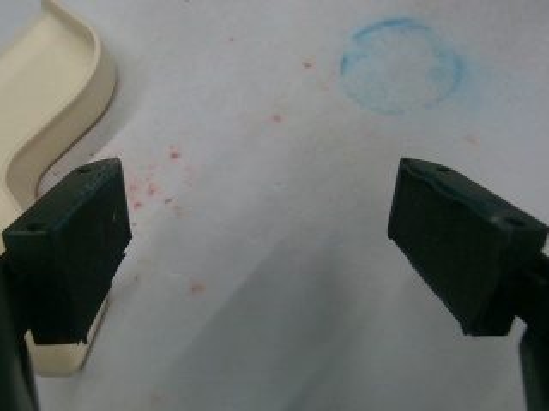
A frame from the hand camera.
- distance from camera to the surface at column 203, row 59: 17.4 centimetres
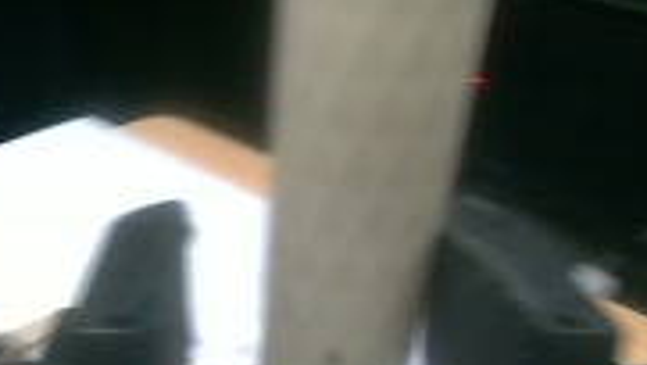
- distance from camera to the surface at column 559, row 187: 196.5 centimetres
